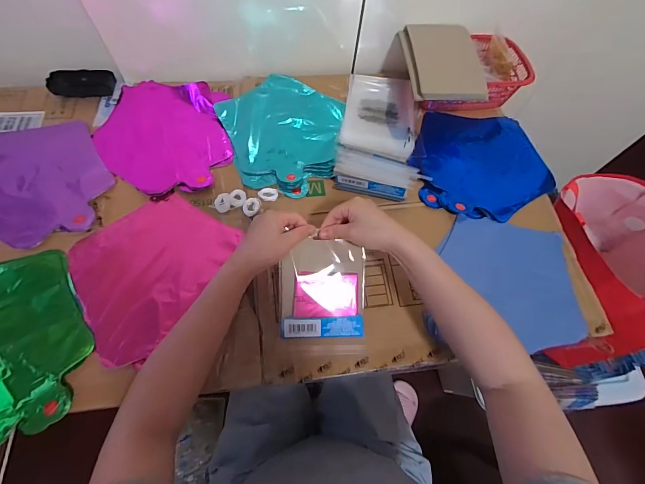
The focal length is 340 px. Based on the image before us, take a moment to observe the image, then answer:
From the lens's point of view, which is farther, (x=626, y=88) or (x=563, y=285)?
(x=626, y=88)

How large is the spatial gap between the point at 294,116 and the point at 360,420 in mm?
551

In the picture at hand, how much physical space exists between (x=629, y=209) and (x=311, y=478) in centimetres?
94.5

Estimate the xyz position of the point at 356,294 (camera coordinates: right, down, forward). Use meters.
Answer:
(0.049, 0.074, 0.486)

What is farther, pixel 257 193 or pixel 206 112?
pixel 206 112

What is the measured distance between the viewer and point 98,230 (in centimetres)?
51.9

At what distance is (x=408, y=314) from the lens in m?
0.503

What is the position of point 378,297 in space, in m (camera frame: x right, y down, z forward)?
(0.083, 0.082, 0.511)

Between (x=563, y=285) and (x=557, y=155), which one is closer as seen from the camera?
(x=563, y=285)

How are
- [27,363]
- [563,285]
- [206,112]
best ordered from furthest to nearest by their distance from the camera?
1. [206,112]
2. [563,285]
3. [27,363]

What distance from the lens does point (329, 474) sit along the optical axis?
1.371ft

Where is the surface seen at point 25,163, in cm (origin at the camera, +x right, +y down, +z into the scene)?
(-48.9, -12.9, 56.3)

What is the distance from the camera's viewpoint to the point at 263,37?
2.227 feet

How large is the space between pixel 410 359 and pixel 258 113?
496mm

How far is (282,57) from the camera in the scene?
0.708 meters

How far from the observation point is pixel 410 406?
1.160m

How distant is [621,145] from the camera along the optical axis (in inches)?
44.72

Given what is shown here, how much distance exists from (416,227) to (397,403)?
0.307 metres

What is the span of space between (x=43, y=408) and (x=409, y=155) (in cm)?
63.2

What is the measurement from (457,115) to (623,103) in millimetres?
782

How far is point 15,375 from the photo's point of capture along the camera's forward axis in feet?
1.390

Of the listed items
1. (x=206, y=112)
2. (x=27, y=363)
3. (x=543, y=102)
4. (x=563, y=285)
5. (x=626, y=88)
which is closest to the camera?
(x=27, y=363)

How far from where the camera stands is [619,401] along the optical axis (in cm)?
97.7
